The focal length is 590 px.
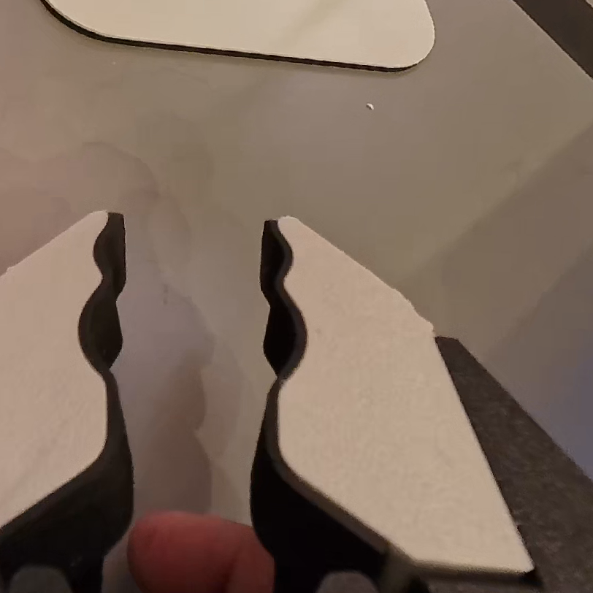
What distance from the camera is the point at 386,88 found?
0.244m

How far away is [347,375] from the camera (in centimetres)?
8.8

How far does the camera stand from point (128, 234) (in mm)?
171

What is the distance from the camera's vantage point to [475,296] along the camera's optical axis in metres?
0.221

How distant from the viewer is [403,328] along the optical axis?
9.9cm

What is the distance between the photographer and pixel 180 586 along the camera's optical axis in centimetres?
13.3

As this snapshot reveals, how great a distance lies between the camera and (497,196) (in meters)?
0.246

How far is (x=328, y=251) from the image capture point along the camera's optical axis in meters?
0.115

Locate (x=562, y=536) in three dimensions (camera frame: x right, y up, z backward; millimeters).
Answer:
(28, -26, -72)

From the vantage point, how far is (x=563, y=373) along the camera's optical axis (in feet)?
0.734

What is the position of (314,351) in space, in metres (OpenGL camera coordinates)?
(0.002, -0.008, -0.091)

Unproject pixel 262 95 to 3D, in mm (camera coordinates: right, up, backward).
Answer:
(-14, 74, -215)
